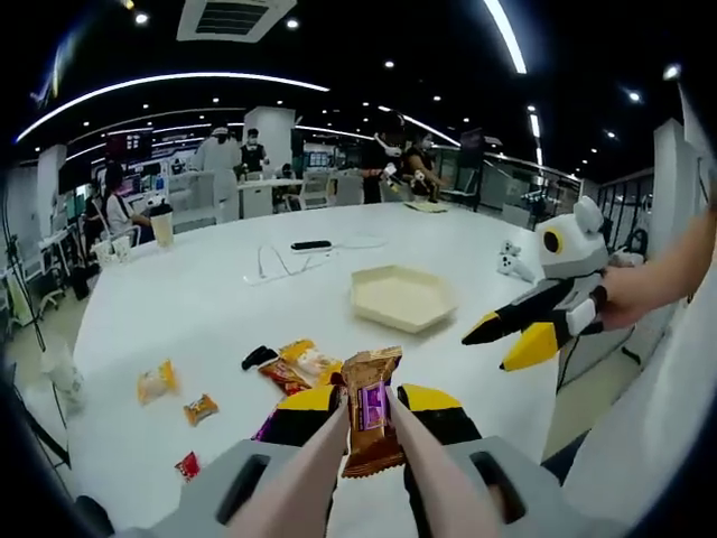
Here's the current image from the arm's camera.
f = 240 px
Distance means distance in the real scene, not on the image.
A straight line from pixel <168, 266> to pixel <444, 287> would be 710 mm long.
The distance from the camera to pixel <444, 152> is 4724 mm.
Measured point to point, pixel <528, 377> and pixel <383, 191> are 1600 mm apart.
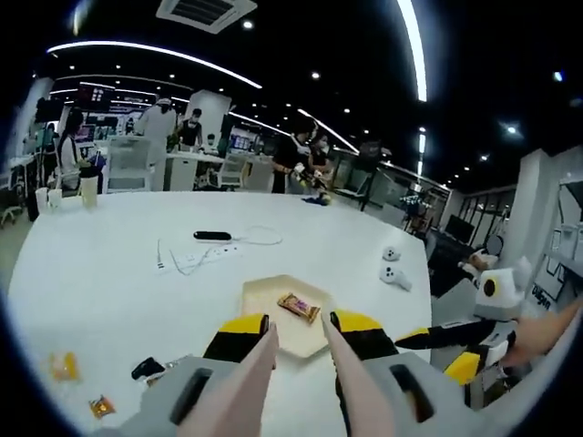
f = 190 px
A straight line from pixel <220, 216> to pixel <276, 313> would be 513 mm long.
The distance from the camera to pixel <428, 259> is 2427 mm.
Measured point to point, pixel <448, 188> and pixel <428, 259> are 3895 mm apart.
